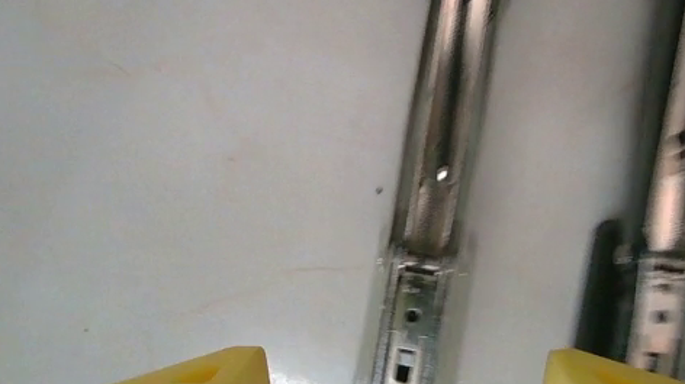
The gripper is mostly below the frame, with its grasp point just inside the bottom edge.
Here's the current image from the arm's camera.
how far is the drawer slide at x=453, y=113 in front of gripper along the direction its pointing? around 3.4 in
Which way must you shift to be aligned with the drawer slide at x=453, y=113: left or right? right
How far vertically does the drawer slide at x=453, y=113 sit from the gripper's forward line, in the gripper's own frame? up: 0.5 in
